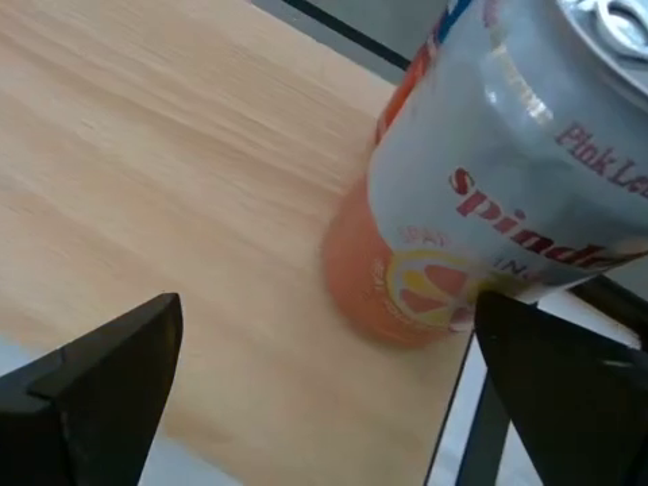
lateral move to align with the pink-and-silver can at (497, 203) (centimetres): right by 3.1
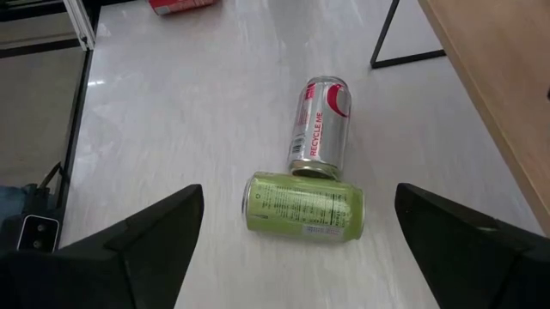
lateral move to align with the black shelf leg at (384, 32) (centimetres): right by 12.7
